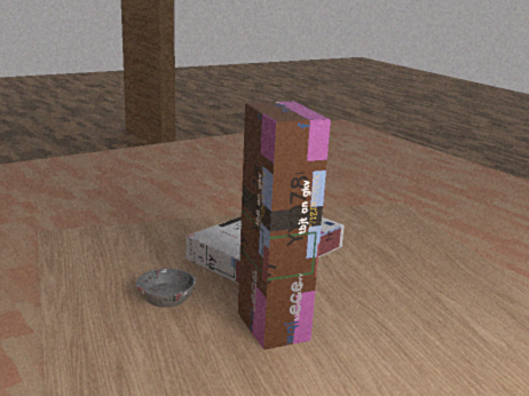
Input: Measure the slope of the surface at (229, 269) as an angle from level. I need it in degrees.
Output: 90
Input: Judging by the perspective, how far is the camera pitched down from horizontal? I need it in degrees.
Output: 20
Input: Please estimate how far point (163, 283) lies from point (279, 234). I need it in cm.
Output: 17
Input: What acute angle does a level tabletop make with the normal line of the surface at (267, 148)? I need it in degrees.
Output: 0
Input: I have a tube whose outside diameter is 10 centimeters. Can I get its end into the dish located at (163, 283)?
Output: no
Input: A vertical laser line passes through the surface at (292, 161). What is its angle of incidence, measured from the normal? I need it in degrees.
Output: 90
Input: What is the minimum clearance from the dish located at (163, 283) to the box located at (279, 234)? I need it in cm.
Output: 4
